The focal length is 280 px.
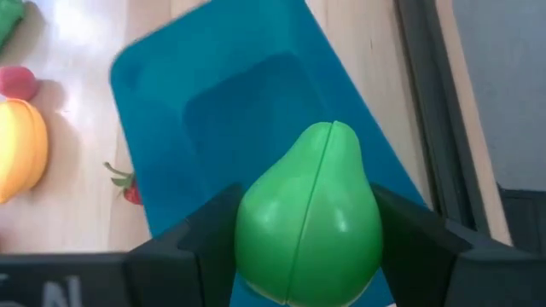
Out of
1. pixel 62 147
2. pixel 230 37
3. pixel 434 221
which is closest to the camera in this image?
pixel 434 221

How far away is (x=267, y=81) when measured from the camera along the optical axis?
21.1 cm

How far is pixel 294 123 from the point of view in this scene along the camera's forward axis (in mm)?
205

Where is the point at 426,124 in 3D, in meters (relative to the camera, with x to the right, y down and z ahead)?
(0.097, -0.018, 0.173)

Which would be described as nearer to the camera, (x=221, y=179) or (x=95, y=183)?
(x=221, y=179)

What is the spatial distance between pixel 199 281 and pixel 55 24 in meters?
0.354

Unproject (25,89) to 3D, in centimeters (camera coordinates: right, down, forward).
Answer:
(-23.8, -6.0, 26.5)

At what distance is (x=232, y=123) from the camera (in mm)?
212

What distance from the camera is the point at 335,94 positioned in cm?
18.9

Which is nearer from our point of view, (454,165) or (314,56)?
(454,165)

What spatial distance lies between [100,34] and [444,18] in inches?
11.88

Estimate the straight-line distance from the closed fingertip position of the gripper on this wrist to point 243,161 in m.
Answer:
0.105

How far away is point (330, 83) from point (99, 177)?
0.208m

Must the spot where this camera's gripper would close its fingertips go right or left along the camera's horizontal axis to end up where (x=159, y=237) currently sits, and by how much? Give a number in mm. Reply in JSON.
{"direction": "left", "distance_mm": 36}

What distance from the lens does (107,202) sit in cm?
23.2

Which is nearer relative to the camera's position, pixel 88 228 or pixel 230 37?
pixel 230 37

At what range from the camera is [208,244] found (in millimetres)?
63

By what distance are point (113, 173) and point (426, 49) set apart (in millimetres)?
260

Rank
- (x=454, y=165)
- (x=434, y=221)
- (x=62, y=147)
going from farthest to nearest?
(x=62, y=147), (x=454, y=165), (x=434, y=221)

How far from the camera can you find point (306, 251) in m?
0.075

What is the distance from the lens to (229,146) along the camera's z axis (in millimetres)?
210

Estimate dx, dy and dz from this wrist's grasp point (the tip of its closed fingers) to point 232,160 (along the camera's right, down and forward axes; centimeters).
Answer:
(-4.0, -1.2, 9.9)

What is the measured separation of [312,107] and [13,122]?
0.252 m

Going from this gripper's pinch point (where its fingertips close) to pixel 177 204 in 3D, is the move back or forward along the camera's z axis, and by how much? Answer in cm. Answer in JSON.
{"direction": "forward", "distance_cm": 5.7}

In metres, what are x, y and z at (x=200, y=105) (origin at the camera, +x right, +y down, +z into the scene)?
(-0.056, -0.036, 0.214)

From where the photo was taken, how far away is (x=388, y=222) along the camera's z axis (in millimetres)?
82
